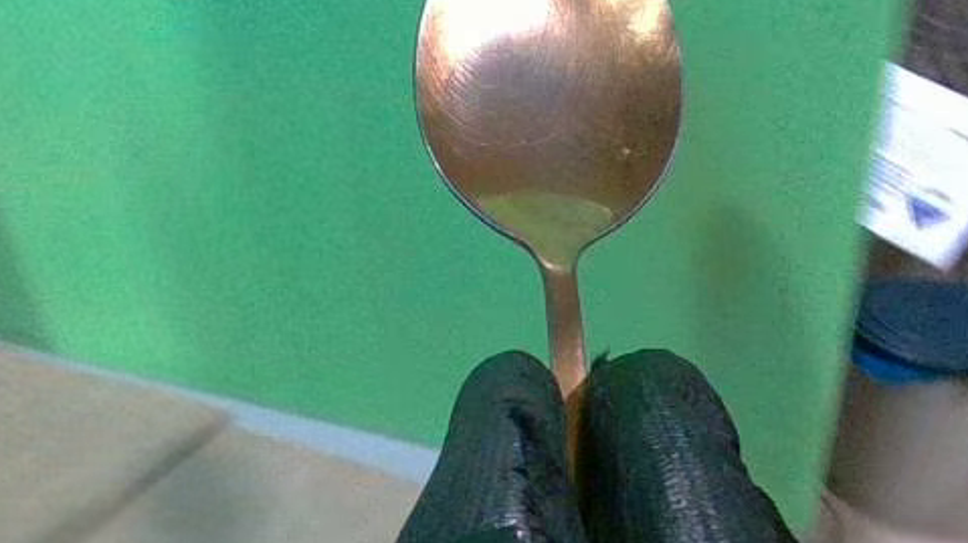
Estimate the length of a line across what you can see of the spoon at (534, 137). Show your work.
Actual size ≈ 3.8 cm
Edge pixels: (449, 184), (681, 58)
Apparent size = √((681 − 449)² + (184 − 58)²) = 264 px
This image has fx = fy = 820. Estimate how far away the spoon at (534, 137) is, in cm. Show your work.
Depth = focal length × actual size / apparent size = 820 × 3.8 / 264 = 11.8 cm
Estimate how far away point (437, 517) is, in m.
0.066
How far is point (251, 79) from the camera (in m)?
0.272
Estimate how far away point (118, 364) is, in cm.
38.2
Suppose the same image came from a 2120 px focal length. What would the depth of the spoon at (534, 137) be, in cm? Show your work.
Depth = focal length × actual size / apparent size = 2120 × 3.8 / 264 = 30.5 cm
